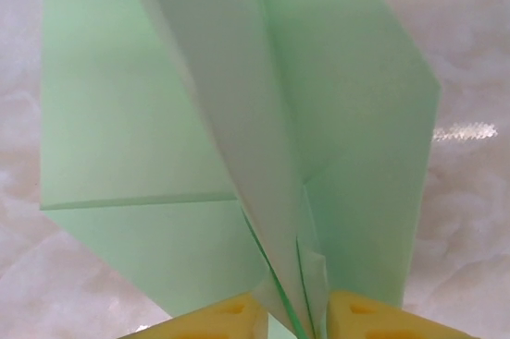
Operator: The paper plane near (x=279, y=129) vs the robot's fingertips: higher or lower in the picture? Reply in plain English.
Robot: The paper plane near (x=279, y=129) is higher in the picture.
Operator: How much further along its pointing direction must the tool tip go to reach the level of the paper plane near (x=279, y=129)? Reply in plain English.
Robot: For the fingertips to be even with the paper plane near (x=279, y=129), the arm must advance 1.4 in.
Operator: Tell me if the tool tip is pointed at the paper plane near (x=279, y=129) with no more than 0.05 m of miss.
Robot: Yep
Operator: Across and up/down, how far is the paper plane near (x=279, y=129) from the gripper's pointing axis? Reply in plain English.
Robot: To center the paper plane near (x=279, y=129) on the tool axis, the gripper moves 0.2 in left and 1.4 in up.
